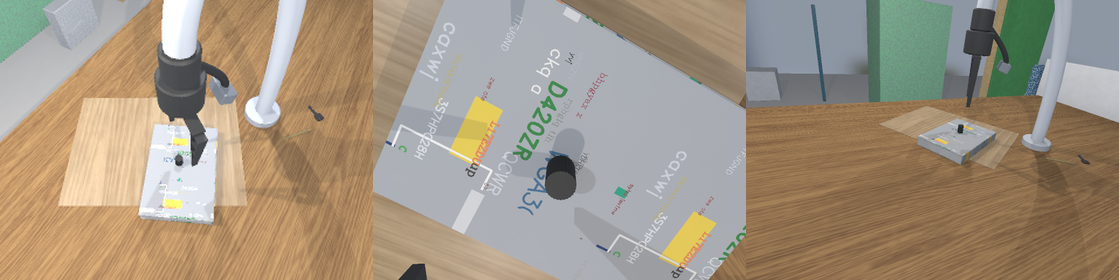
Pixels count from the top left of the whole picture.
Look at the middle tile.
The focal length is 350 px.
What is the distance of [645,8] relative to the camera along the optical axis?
8.29 inches

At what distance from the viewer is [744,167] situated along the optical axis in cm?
21.2

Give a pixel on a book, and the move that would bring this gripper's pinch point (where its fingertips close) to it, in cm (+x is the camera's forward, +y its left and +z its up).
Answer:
(594,110), offset (9.2, -1.0, 6.0)

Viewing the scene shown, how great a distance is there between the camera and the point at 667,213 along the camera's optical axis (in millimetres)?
222

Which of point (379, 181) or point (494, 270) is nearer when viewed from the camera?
point (379, 181)

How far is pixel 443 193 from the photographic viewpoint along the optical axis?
0.219 meters

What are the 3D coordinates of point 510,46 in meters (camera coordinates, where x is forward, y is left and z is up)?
(0.192, 0.027, 0.051)

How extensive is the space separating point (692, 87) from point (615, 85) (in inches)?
1.71

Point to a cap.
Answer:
[560,178]

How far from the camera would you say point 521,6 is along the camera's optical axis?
0.608 ft

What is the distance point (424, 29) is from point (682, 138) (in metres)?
0.169

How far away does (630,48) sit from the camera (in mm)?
191

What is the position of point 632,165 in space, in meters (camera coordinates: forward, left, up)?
(0.212, -0.044, -0.015)

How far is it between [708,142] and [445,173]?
160mm

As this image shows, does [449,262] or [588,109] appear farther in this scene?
[449,262]

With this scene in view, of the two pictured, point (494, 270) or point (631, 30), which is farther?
point (494, 270)

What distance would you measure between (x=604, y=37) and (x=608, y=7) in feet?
0.105

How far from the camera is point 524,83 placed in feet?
0.649

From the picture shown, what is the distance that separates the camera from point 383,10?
0.695 feet
